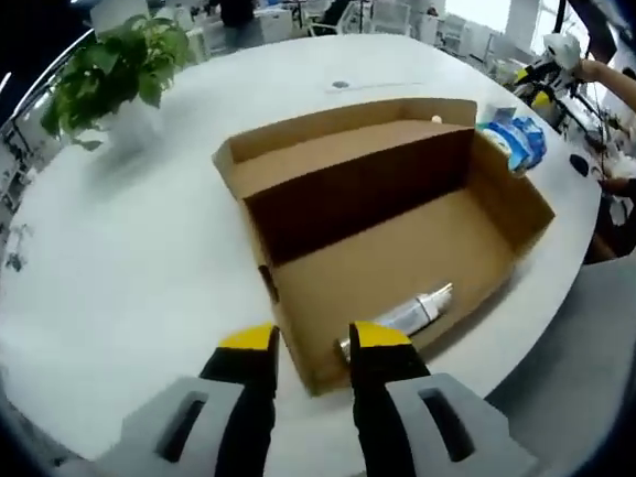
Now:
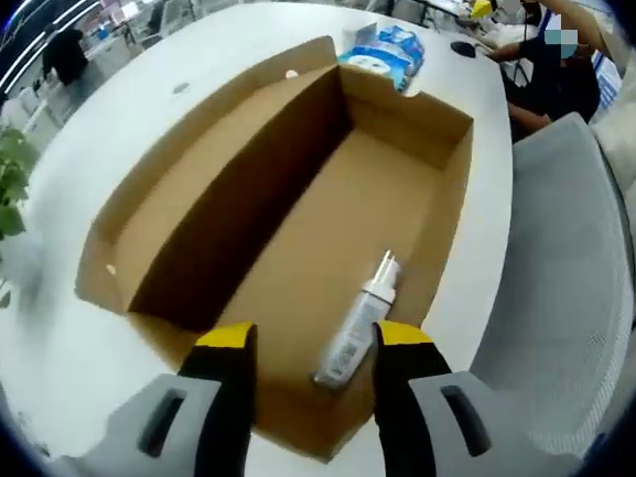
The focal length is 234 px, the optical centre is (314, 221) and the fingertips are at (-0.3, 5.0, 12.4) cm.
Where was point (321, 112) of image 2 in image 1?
[445, 159]
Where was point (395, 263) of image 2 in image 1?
[448, 294]
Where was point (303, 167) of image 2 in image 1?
[409, 196]
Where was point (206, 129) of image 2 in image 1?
[352, 127]
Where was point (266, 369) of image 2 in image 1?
[305, 319]
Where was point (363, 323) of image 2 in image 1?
[403, 321]
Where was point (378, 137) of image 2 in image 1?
[480, 201]
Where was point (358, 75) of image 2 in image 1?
[486, 145]
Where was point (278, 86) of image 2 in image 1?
[422, 123]
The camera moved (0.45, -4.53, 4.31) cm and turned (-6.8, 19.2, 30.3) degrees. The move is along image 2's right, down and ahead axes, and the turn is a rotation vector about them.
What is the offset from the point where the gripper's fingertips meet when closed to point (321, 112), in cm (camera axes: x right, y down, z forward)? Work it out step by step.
Same point in image 1: (445, 159)
Lens distortion: too large to triangulate
Depth by eye ~ 22.3 cm
Right of the camera ~ 0.7 cm
Down from the camera ~ -11.3 cm
From the fingertips = (right, down, depth) - fingertips = (0.7, -11.3, 22.3) - (-0.3, 5.0, 12.4) = (1.0, -16.3, 9.9) cm
Would closing now pinch that exact spot? no
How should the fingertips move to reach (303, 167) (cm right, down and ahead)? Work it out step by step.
Same point in image 1: (409, 196)
Lens distortion: too large to triangulate
Depth by eye ~ 24.3 cm
Right of the camera = (x - centre x) * depth / focal length = (303 - 314) * 24.3 / 234 = -1.1 cm
Down from the camera = (y - centre y) * depth / focal length = (167 - 221) * 24.3 / 234 = -5.6 cm
From the fingertips = (right, down, depth) - fingertips = (-1.1, -5.6, 24.3) - (-0.3, 5.0, 12.4) = (-0.8, -10.6, 11.9) cm
Would closing now pinch that exact spot? no
